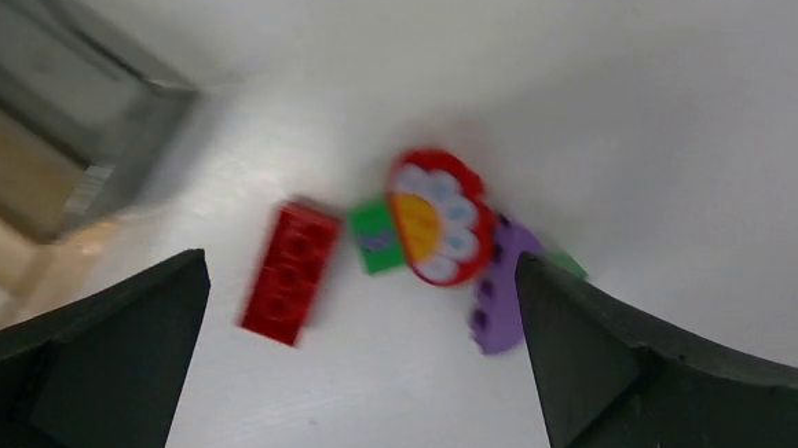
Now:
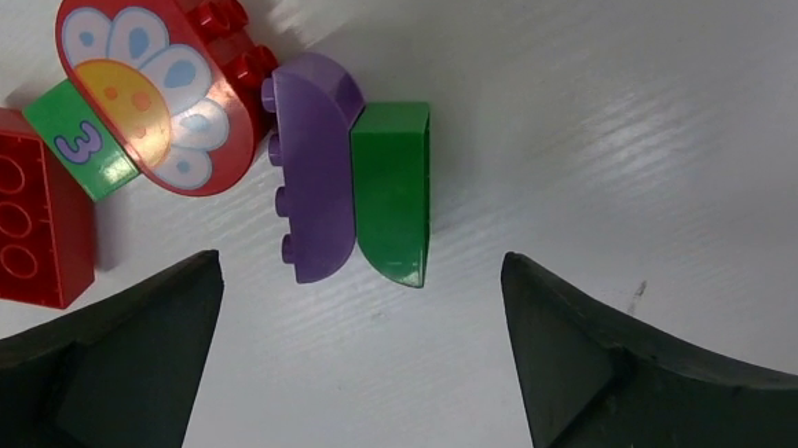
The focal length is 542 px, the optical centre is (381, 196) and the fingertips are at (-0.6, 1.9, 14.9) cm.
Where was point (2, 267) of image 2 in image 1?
[261, 309]
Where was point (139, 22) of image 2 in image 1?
[443, 179]
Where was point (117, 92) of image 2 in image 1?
[414, 215]
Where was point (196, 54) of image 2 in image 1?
[470, 203]
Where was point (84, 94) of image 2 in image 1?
[393, 212]
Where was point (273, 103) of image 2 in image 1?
[505, 240]
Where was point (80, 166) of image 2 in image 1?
[370, 254]
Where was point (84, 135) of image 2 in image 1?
[382, 235]
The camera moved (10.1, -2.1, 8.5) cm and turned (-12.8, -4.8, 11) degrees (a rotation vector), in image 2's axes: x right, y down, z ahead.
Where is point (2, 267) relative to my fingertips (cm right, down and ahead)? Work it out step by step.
Same point in image 1: (261, 309)
Lens distortion: small
Without the rotation = (261, 309) rotated by (12.8, 4.8, -11) degrees = (322, 202)
Parallax in x = 322 - 2 = 320 px
Pixels from centre = 322 - 381 = -59 px
Depth = (focal length * move right - pixels from centre * move ahead) / parallax = (542 * 10.1 - (-59) * 8.5) / 320 = (5474.2 - (-501.5)) / 320 = 5975.7 / 320 = 18.7 cm
Right of the camera ~ -13.3 cm
Down from the camera ~ 2.5 cm
Offset = (right, down, depth) - fingertips = (-13.3, 2.5, 18.7) - (-0.6, 1.9, 14.9) = (-12.7, 0.6, 3.8) cm
If I closed now, would that point be between the fingertips? no
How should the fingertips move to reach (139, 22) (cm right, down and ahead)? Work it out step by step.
Same point in image 1: (443, 179)
Lens distortion: small
Without the rotation = (443, 179) rotated by (12.8, 4.8, -11) degrees = (476, 38)
Parallax in x = 476 - 139 = 337 px
Pixels from centre = 476 - 381 = 95 px
Depth = (focal length * move right - pixels from centre * move ahead) / parallax = (542 * 10.1 - 95 * 8.5) / 337 = (5474.2 - 807.5) / 337 = 4666.7 / 337 = 13.8 cm
Right of the camera = (x - centre x) * depth / focal length = (139 - 381) * 13.8 / 542 = -6.2 cm
Down from the camera = (y - centre y) * depth / focal length = (22 - 196) * 13.8 / 542 = -4.4 cm
Offset = (right, down, depth) - fingertips = (-6.2, -4.4, 13.8) - (-0.6, 1.9, 14.9) = (-5.6, -6.3, -1.1) cm
If I closed now, would that point be between the fingertips? no
